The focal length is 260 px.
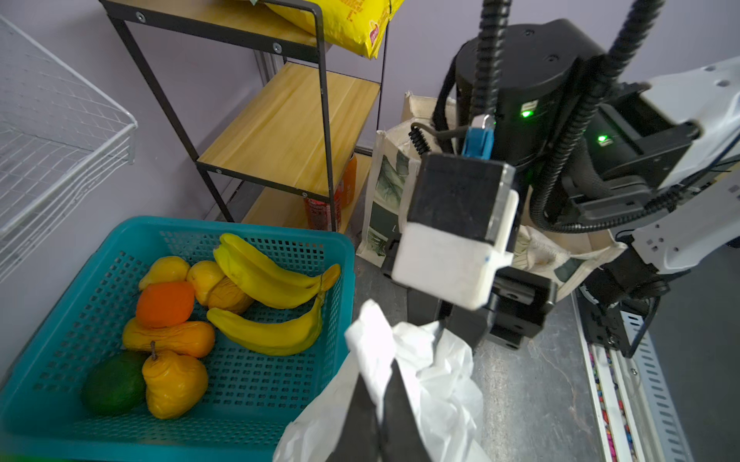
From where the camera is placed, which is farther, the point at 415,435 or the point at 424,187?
the point at 424,187

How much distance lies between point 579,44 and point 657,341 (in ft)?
1.937

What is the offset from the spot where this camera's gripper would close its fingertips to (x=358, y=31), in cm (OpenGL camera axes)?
(-1.2, 19.8, -11.5)

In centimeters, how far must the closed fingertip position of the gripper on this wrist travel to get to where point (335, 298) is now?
32.1

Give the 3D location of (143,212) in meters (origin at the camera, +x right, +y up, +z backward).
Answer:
(-0.367, 0.023, -0.412)

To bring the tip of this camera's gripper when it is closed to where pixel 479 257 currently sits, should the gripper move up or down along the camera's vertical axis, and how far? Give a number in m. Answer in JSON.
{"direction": "up", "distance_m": 0.042}

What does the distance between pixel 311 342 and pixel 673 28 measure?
2.515ft

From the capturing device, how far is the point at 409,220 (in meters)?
0.089

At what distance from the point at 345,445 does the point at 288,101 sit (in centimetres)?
48.7

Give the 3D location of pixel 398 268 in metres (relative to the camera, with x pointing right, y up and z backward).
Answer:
(0.009, -0.013, -0.091)

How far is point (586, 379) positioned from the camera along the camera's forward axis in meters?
0.420

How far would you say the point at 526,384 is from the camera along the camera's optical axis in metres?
0.409

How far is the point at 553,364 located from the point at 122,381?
0.615 metres

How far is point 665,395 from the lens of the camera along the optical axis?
0.416 metres

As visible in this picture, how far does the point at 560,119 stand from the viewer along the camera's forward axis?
0.143 m

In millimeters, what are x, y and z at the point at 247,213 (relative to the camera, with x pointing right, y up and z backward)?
(-253, 26, -519)

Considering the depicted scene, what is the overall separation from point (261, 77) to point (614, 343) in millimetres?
884

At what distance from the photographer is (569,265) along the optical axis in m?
0.312

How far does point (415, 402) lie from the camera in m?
0.082

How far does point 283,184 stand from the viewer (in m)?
0.351

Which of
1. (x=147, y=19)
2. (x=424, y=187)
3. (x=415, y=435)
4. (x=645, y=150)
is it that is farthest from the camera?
(x=147, y=19)

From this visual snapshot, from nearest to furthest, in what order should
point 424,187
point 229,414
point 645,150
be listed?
point 424,187
point 645,150
point 229,414

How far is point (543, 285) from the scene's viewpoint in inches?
5.55

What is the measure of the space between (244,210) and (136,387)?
30.7 cm

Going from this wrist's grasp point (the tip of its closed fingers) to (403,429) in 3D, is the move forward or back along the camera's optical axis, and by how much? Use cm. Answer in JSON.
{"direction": "back", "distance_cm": 3.1}

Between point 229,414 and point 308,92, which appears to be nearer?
point 229,414
